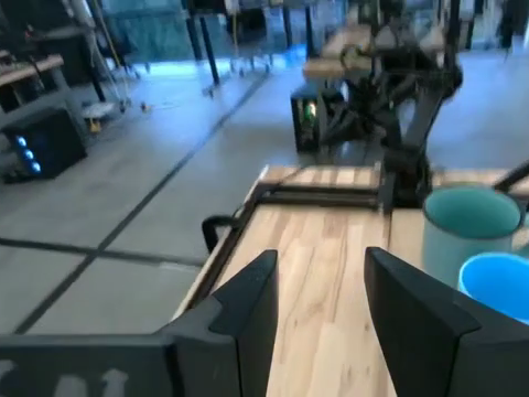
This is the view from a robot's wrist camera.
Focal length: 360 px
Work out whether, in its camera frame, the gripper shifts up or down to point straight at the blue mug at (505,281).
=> Down
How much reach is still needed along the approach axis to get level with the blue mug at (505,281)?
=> ~22.3 cm
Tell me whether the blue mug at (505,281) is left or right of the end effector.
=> Right
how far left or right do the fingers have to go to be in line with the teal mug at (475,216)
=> Right 23.9 cm
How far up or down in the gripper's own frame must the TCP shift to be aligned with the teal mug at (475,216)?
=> Down 12.3 cm
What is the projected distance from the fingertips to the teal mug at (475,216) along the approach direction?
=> ~34.0 cm
